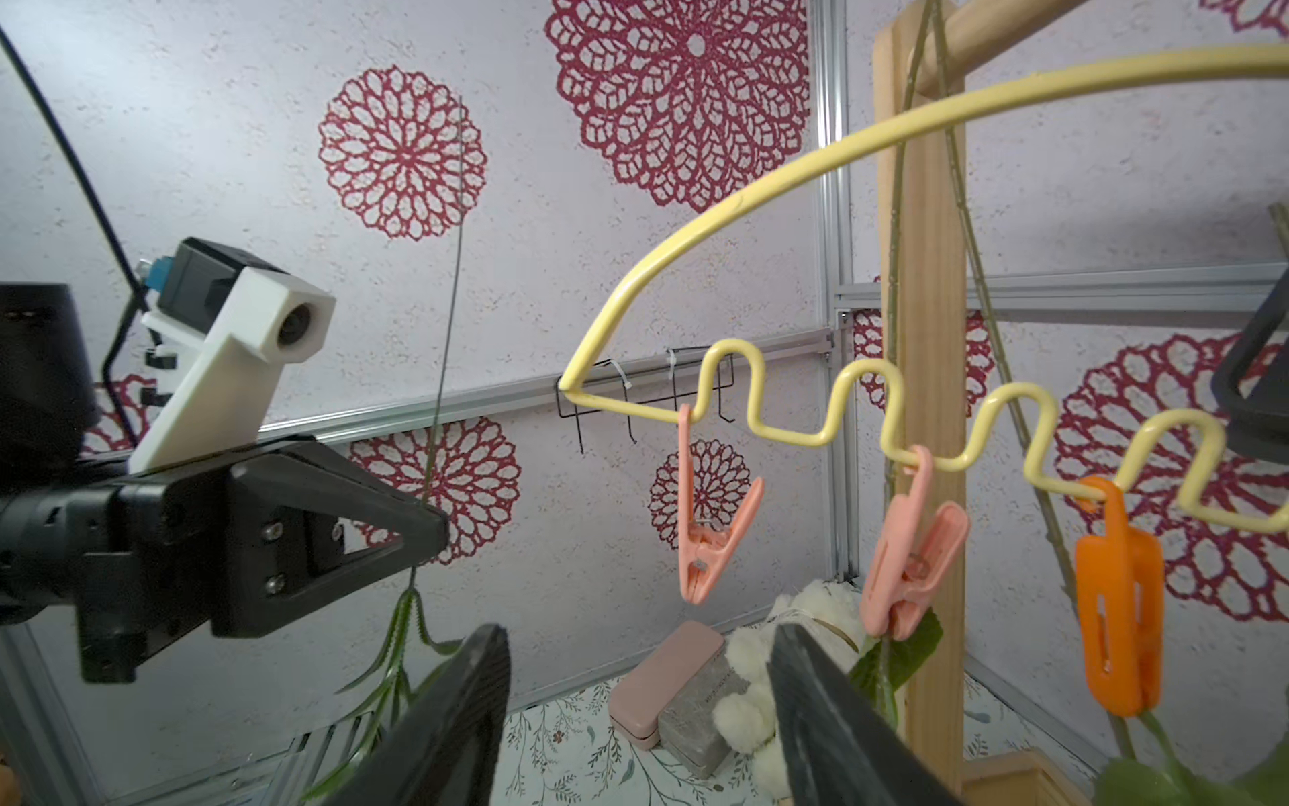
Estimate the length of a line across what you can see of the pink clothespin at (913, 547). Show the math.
True span ≈ 3.0 cm
Edges: (881, 534), (951, 562)
Span in the image = sqrt((951 - 881)^2 + (562 - 534)^2) = 75 px
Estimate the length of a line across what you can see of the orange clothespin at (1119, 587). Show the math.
True span ≈ 7.5 cm
Edges: (1119, 489), (1119, 715)
Span in the image = 715 - 489 = 226 px
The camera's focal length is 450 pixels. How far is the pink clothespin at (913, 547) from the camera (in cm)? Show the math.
Distance = focal length * true span / span in the image = 450 * 3.0 / 75 = 18.0 cm
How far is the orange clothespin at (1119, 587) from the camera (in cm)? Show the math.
Distance = focal length * true span / span in the image = 450 * 7.5 / 226 = 14.9 cm
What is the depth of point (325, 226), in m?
0.497
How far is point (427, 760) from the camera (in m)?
0.061
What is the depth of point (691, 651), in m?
0.578
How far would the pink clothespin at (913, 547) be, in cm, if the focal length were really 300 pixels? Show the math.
Distance = focal length * true span / span in the image = 300 * 3.0 / 75 = 12.0 cm
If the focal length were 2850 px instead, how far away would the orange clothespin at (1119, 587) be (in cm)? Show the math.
Distance = focal length * true span / span in the image = 2850 * 7.5 / 226 = 94.6 cm
